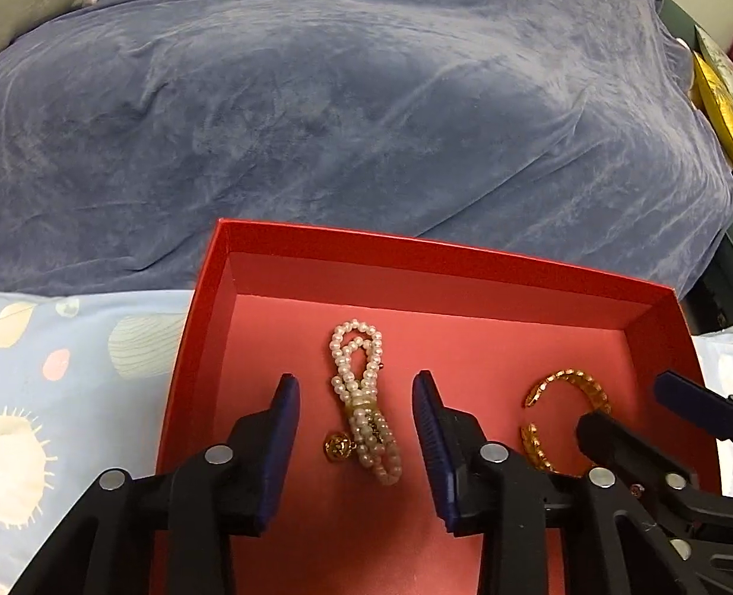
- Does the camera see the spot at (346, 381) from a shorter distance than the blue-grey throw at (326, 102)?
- Yes.
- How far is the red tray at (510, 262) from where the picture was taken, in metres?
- Maybe 0.157 m.
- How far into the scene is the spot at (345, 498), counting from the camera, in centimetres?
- 12.9 cm from the camera.
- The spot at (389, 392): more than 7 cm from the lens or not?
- Yes.
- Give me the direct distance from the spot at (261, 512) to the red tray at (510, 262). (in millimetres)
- 140 mm
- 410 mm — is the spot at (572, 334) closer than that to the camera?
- Yes.
